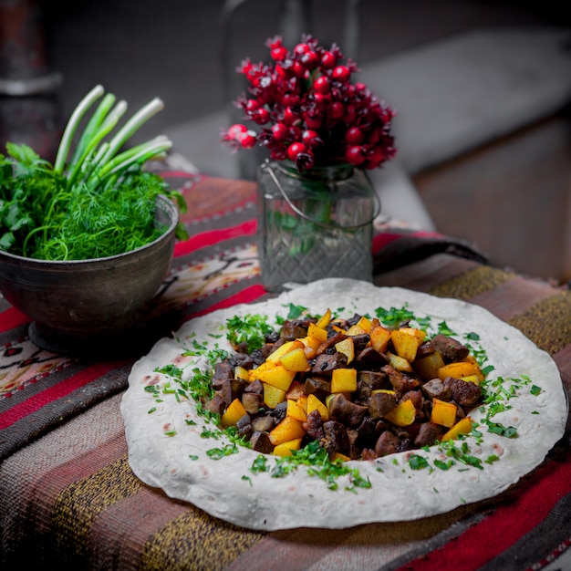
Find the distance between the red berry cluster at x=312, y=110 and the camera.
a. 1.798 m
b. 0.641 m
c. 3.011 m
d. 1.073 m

d

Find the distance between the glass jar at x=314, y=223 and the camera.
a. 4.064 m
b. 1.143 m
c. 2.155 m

b

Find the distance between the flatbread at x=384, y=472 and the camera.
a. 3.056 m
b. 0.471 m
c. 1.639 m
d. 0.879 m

d

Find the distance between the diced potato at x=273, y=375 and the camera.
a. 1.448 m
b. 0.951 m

b

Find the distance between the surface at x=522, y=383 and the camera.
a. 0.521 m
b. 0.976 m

b

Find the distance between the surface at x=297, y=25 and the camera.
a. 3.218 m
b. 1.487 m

b

